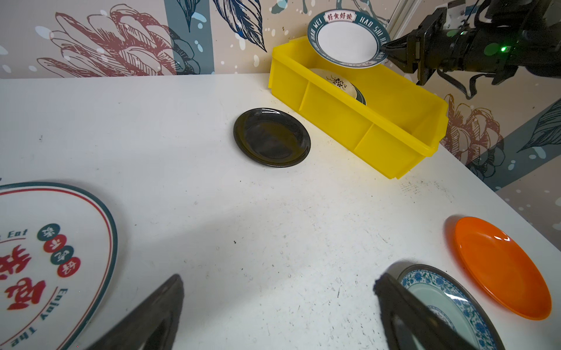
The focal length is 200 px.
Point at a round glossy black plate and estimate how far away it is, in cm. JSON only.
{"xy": [272, 137], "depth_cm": 39.0}
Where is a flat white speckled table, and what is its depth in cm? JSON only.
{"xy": [212, 218], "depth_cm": 27.4}
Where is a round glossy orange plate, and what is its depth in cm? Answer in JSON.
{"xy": [500, 266], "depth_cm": 33.8}
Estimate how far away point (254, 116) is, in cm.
39.5
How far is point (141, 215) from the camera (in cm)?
25.4
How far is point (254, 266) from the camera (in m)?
0.251
